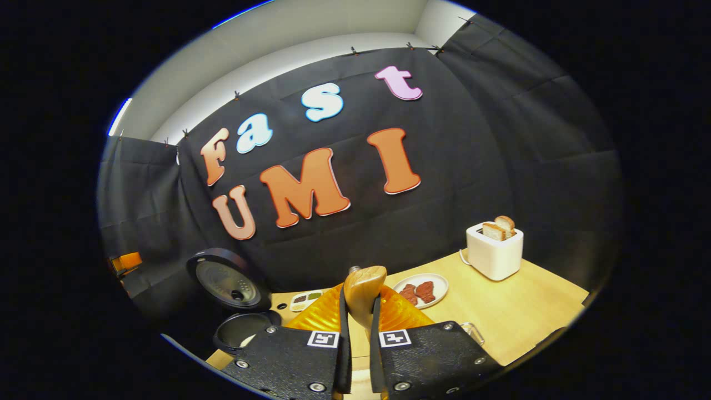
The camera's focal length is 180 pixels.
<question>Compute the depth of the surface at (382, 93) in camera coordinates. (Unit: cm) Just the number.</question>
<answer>63.9</answer>
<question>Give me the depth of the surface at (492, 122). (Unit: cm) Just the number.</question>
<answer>58.2</answer>
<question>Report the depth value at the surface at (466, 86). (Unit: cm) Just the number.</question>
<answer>60.3</answer>
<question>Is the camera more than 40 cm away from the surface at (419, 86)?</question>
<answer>yes</answer>
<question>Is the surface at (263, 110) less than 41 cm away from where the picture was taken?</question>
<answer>no</answer>
